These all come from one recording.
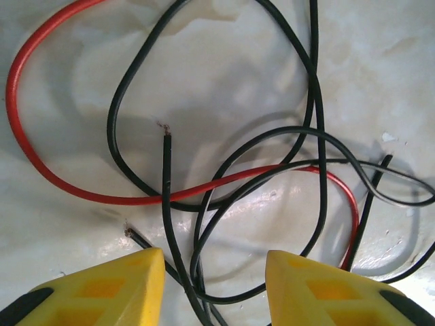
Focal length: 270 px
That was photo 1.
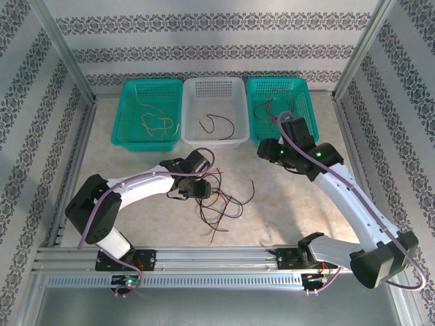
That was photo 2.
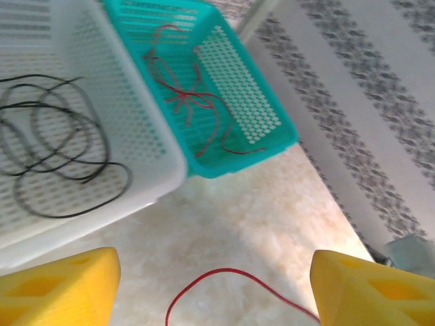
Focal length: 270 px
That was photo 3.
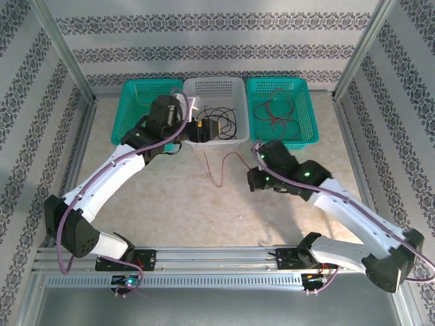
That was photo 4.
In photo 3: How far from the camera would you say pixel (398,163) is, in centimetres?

59.9 centimetres

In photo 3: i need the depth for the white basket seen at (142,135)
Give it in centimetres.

36.2 centimetres

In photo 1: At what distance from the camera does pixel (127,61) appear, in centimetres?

10.4 centimetres

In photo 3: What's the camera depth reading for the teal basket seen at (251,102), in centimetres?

54.4 centimetres

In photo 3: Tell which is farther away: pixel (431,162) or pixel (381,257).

pixel (381,257)

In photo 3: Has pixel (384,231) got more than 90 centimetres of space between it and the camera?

no

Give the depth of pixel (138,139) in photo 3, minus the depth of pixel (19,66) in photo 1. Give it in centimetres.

27.6 centimetres

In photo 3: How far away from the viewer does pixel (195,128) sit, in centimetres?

51.4 centimetres

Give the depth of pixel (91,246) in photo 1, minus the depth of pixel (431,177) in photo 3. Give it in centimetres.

-44.5 centimetres

